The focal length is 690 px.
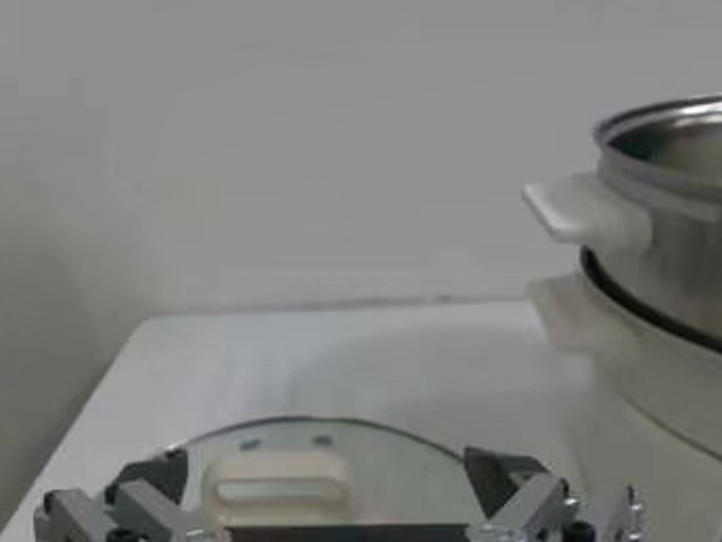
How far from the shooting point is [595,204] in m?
0.353

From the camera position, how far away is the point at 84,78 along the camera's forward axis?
0.648 meters

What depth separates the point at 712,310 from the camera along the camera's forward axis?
31.0 cm

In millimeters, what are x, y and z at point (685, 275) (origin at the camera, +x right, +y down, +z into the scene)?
(142, 2, 318)

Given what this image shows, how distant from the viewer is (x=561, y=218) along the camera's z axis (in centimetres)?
35.1

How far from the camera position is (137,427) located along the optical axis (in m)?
0.532

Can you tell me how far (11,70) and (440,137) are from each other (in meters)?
0.421

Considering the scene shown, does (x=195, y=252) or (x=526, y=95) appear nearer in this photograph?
(x=526, y=95)

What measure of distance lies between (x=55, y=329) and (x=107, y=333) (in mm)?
60

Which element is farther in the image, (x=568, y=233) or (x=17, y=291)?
(x=17, y=291)

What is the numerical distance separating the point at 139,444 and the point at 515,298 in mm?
404

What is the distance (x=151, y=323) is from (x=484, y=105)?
398 mm

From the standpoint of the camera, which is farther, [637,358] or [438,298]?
[438,298]

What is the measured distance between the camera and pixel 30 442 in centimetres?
78.7

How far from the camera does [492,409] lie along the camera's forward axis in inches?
21.20

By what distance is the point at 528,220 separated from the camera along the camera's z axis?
27.41 inches

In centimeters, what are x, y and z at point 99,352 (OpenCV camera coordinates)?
(-29.5, 9.2, 74.7)

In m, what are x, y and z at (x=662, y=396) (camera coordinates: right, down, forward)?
(0.145, 0.061, 0.345)

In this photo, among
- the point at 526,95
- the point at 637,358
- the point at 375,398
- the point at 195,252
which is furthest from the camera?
the point at 195,252

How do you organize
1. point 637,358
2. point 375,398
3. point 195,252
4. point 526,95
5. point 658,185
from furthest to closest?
point 195,252 > point 526,95 > point 375,398 > point 637,358 > point 658,185

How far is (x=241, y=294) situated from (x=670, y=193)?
0.487 meters

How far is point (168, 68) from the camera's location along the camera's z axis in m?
0.646

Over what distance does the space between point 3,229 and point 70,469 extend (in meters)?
0.333
